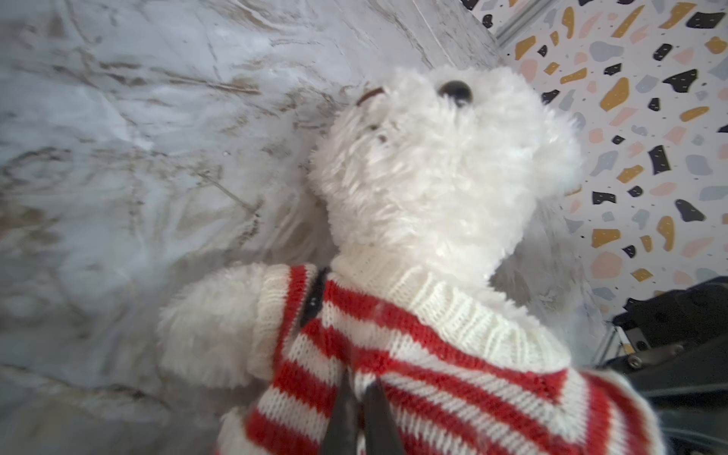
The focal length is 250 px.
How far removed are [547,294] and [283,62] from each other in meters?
0.444

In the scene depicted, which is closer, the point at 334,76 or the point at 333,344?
the point at 333,344

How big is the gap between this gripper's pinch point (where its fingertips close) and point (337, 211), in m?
0.065

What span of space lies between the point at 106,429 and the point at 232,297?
0.059 metres

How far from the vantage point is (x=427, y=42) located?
37.6 cm

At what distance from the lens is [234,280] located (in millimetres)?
112

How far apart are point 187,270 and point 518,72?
0.878 meters

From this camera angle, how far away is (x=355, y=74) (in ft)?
0.806

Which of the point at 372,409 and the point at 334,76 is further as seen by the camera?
the point at 334,76

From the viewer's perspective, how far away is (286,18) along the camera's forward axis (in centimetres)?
20.9

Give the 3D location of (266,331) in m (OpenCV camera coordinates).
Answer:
(-0.037, 0.034, 0.101)

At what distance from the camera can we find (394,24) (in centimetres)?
32.8

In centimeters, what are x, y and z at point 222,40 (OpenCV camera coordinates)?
(-9.0, -12.2, 16.7)

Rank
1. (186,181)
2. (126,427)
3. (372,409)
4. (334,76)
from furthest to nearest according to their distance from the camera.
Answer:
(334,76)
(186,181)
(126,427)
(372,409)

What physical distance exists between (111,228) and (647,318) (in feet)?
0.987

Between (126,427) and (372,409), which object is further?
(126,427)

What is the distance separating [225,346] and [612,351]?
73.1 cm

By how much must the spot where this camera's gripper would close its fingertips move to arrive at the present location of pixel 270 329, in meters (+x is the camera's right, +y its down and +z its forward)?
(-0.034, -0.018, 0.007)

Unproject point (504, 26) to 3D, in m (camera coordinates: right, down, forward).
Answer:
(0.379, -0.523, 0.672)

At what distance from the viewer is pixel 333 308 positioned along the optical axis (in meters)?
0.093

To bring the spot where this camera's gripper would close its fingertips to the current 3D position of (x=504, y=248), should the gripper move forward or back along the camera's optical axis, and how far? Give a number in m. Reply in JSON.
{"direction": "forward", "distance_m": 0.024}

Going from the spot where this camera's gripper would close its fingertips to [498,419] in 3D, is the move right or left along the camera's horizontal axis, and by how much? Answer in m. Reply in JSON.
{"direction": "right", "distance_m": 0.040}

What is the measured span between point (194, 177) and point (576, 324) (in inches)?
22.49

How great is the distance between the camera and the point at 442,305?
85 mm

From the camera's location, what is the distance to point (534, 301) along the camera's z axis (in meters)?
0.353

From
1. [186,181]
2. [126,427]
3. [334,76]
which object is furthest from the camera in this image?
[334,76]

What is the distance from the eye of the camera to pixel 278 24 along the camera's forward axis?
0.202 m
